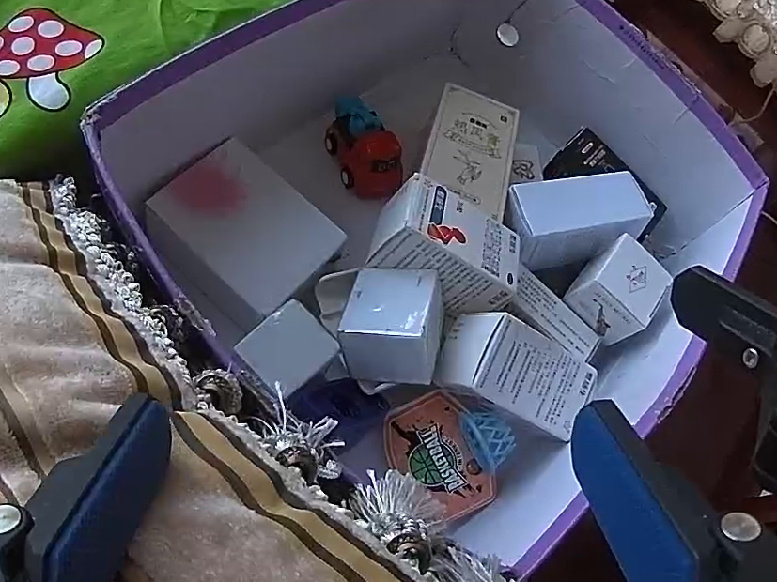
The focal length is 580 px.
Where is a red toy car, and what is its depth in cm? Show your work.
Position in the image: (360, 143)
Edge pixels: (338, 161), (393, 134)
Size in pixels = √((393 - 338)² + (161 - 134)²) = 61 px
True size ≈ 3.7 cm
Depth = focal length × true size / size in pixels = 580 × 3.7 / 61 = 35.2 cm
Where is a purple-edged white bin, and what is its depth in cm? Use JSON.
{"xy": [407, 28], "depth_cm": 36.1}
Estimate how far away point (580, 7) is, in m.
0.34
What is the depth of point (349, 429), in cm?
26.2
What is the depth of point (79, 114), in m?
0.22
